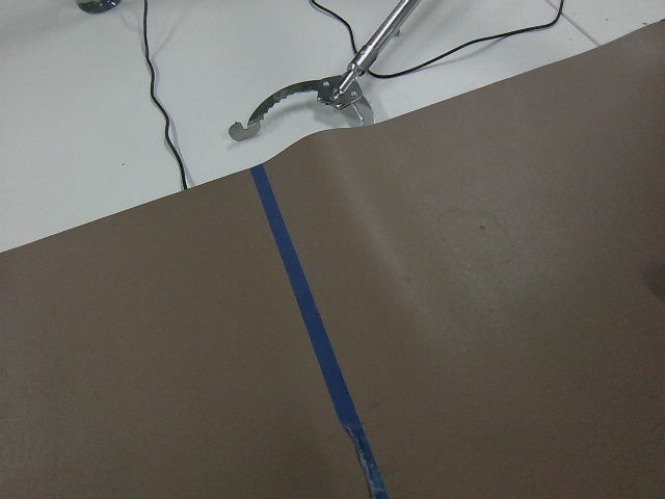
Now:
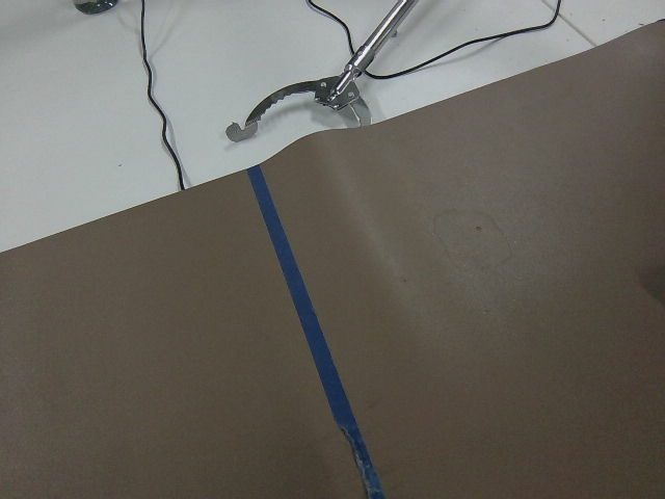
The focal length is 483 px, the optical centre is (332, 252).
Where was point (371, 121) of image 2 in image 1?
[374, 120]
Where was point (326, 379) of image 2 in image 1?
[330, 379]
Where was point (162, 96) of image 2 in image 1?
[165, 95]
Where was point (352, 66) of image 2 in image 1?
[355, 65]
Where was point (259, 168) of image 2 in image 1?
[262, 168]
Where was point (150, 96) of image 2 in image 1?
[152, 94]
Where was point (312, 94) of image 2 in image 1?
[315, 93]
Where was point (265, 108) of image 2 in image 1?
[268, 107]
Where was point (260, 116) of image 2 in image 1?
[263, 116]
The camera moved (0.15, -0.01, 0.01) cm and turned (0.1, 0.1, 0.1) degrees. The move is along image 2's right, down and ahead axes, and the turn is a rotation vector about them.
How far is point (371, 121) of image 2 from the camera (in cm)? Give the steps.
Same point in image 1: (374, 120)
Lens distortion: small
Corrected for the turn = (374, 120) rotated by (-0.1, -0.1, -0.1) degrees = (373, 121)
Disparity in x = 373 - 371 = 2 px, too small to triangulate
Depth: about 52.1 cm
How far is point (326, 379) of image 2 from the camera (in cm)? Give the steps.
Same point in image 1: (330, 379)
Lens distortion: small
Corrected for the turn = (330, 379) rotated by (-0.1, -0.1, -0.1) degrees = (329, 380)
Disparity in x = 329 - 326 = 3 px, too small to triangulate
Depth: about 26.6 cm
